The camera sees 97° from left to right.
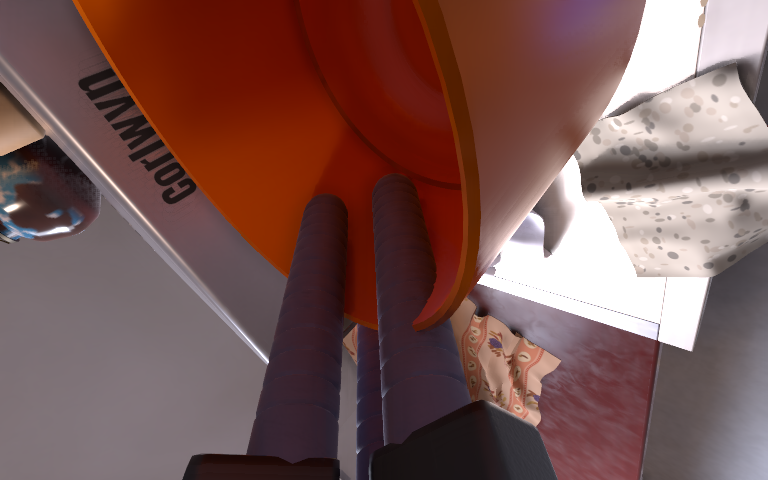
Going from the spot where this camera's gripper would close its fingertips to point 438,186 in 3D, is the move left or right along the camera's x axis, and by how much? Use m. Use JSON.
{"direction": "right", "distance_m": 0.028}

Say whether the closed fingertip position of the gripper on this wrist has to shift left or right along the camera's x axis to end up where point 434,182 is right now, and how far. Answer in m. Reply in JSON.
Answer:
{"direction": "right", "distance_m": 0.027}

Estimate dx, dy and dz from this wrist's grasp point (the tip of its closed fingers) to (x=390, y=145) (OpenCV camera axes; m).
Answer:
(0.010, -0.028, 0.006)

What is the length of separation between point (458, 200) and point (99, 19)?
112 mm

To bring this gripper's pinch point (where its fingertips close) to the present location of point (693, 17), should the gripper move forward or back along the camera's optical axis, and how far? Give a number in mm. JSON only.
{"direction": "forward", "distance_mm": 51}

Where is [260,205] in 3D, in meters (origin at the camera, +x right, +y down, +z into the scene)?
(-0.044, -0.012, 0.123)

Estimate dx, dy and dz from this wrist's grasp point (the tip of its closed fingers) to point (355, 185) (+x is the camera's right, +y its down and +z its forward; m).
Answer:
(-0.004, -0.010, -0.003)

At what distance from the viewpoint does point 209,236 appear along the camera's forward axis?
16.2cm

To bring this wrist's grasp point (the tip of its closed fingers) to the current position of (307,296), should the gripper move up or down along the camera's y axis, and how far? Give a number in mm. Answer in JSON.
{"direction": "down", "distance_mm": 26}

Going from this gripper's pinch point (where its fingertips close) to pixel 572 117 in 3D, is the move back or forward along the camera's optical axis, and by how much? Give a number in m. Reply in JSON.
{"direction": "back", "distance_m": 0.088}

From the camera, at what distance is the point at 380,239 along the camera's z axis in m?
0.098

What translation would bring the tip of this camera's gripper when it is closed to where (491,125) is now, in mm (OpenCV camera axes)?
(18, 1, -106)

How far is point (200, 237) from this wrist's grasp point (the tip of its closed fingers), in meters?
0.080

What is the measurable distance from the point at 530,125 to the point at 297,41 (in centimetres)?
12.0

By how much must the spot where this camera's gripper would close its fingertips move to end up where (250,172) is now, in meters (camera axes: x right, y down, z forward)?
(-0.041, -0.012, -0.016)

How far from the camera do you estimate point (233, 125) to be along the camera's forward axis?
12.1 cm

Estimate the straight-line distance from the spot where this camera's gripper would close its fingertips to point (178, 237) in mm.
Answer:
85

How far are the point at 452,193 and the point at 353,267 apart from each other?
0.153 feet

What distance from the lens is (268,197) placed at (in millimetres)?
125

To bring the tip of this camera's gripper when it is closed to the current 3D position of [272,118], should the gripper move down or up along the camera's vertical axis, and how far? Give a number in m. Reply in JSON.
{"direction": "up", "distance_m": 0.034}
